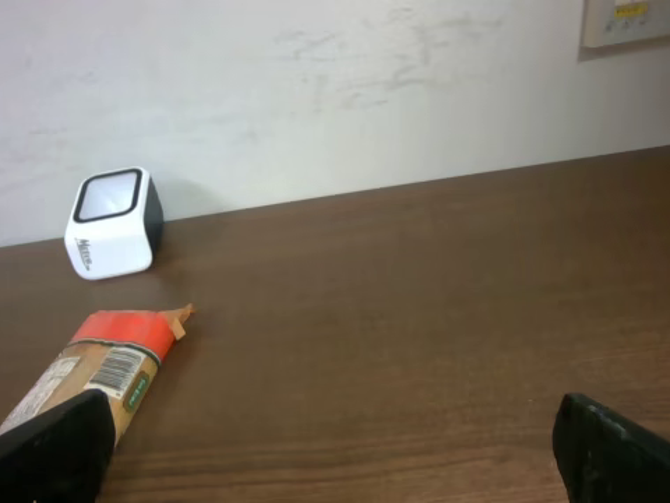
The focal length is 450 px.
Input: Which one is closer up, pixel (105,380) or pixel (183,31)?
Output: Pixel (105,380)
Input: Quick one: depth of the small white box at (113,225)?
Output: 49.7 centimeters
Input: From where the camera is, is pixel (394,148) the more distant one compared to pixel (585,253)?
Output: Yes
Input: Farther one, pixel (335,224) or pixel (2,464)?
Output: Pixel (335,224)
